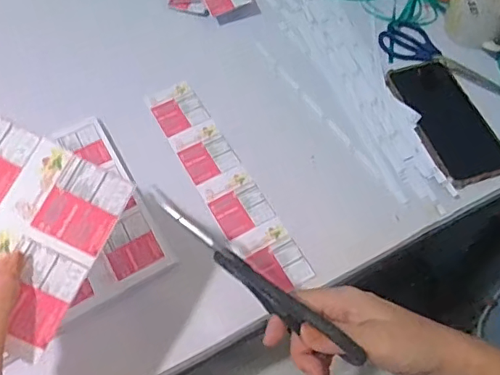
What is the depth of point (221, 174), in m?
0.56
